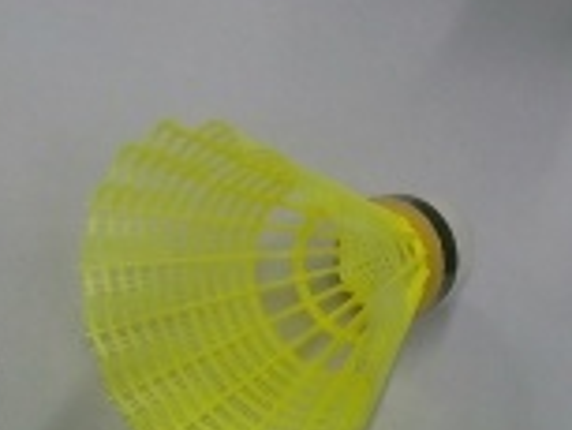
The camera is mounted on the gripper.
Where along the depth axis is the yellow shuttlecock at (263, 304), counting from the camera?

16.9 cm.

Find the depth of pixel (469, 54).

25.6 cm.

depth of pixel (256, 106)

21.2 cm.

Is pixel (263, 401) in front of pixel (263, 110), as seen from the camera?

Yes.

